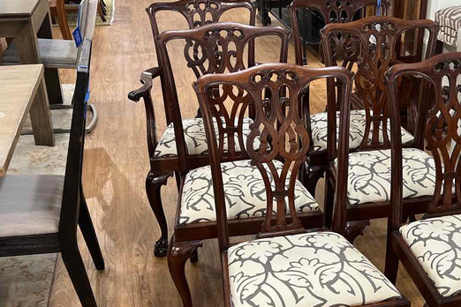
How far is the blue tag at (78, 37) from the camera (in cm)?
331.1
